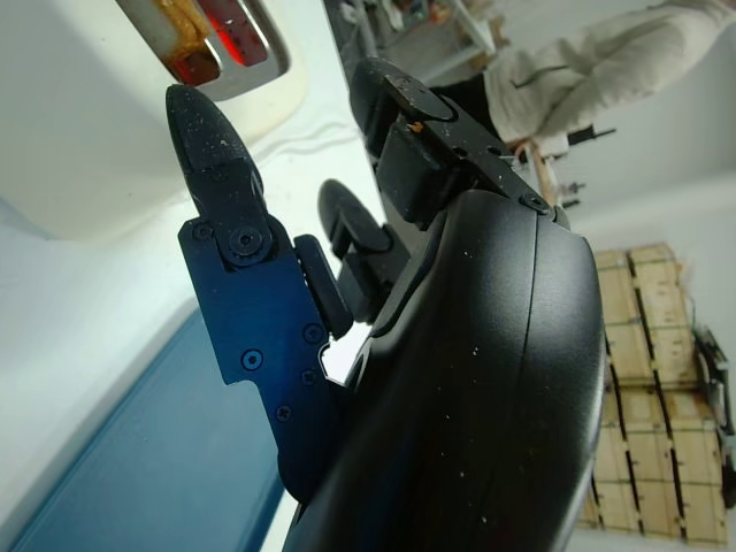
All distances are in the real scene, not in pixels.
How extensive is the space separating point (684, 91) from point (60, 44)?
3.632 metres

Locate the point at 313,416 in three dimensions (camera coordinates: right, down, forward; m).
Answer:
(-0.009, 0.030, 0.071)

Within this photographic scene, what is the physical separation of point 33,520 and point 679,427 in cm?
307.4

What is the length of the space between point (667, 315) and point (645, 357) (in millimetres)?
307

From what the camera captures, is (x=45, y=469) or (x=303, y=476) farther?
(x=45, y=469)

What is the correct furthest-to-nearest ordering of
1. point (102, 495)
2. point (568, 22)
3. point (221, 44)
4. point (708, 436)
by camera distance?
point (568, 22)
point (708, 436)
point (102, 495)
point (221, 44)

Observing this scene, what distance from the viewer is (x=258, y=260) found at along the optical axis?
77 mm

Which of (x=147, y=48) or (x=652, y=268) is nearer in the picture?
(x=147, y=48)

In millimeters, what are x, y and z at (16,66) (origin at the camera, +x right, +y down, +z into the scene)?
(-124, -75, 121)

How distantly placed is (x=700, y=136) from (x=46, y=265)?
358.8cm

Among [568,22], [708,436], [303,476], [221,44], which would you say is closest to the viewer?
[303,476]

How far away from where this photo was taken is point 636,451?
2255mm

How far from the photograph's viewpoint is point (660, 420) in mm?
2183

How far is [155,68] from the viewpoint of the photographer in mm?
130

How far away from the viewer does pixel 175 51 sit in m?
0.146

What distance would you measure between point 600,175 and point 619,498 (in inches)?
93.75

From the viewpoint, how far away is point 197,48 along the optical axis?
6.09 inches

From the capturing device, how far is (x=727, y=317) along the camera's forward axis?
2.306 m

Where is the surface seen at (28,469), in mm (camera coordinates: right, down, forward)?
(-181, 110, 184)

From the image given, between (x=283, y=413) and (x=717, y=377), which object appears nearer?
(x=283, y=413)

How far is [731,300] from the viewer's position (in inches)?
90.24

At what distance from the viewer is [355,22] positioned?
7.066ft

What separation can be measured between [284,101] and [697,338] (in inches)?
119.19
